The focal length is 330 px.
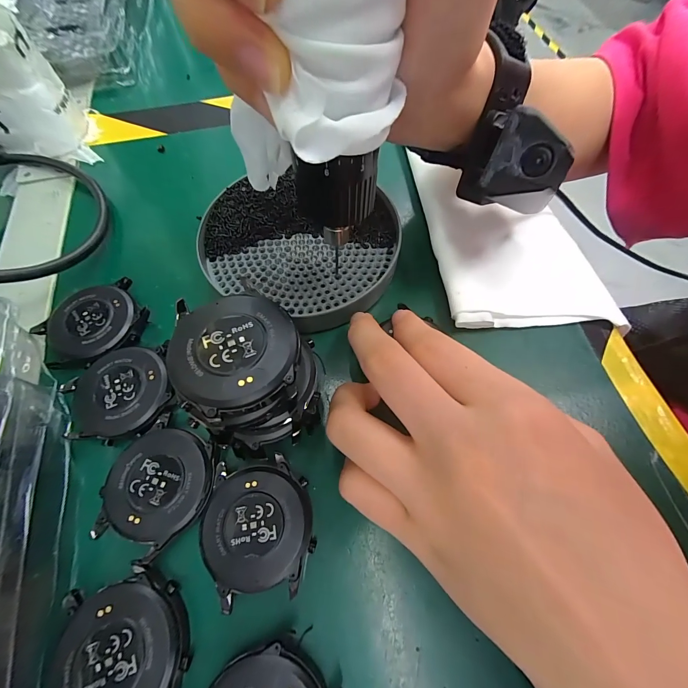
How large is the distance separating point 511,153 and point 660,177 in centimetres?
16.6

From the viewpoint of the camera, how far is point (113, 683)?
111mm

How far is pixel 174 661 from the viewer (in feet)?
0.381

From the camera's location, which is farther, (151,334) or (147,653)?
(151,334)

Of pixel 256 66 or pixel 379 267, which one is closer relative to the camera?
pixel 256 66

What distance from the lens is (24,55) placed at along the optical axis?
20.9 centimetres

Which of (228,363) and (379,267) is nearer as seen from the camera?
(228,363)

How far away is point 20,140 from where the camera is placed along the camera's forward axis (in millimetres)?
232

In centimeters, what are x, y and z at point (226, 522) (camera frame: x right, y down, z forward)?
(-4.7, 7.2, 13.2)

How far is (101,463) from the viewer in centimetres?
14.7

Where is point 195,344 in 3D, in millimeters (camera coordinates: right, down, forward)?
(-51, 0, 113)

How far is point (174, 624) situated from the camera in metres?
0.121

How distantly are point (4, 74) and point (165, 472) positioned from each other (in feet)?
0.877

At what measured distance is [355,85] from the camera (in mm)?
94

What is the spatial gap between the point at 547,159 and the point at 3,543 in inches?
10.14

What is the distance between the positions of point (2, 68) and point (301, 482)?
30.5 centimetres

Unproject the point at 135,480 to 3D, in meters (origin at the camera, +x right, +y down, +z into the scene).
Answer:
(-0.088, 0.058, 0.138)

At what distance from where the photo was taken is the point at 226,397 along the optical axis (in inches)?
4.11

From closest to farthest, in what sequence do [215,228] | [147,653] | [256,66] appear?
[256,66]
[147,653]
[215,228]

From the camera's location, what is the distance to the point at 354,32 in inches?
3.32

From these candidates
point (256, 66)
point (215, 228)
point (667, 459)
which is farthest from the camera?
point (215, 228)

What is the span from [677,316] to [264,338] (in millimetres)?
403

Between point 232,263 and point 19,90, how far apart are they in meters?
0.185
